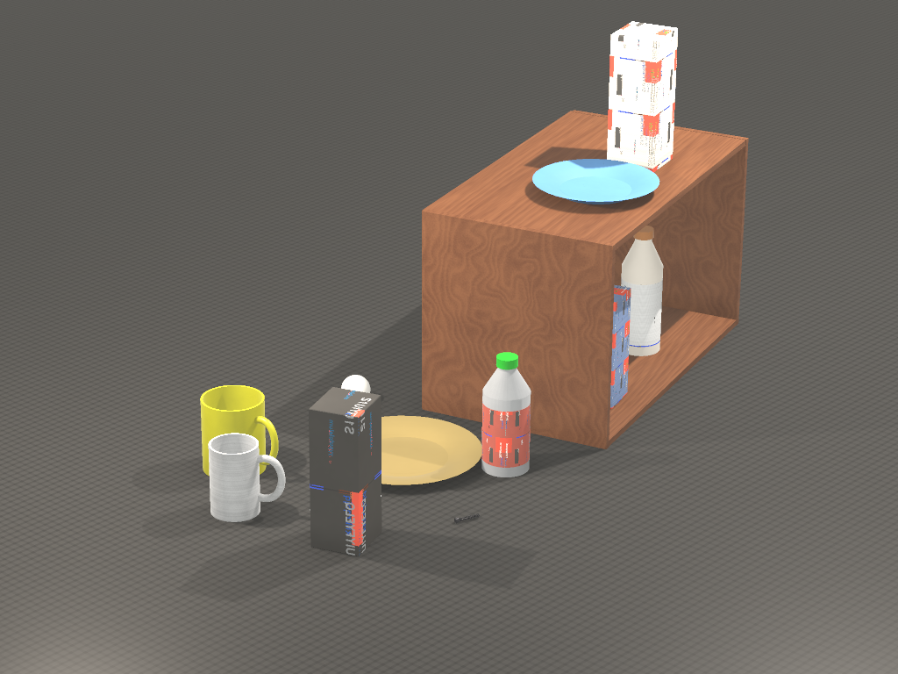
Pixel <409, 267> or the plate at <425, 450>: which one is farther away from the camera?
Pixel <409, 267>.

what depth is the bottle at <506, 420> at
About 356 cm.

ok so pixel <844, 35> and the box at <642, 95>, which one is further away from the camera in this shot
Pixel <844, 35>.

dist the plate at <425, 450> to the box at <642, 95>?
About 61 cm.

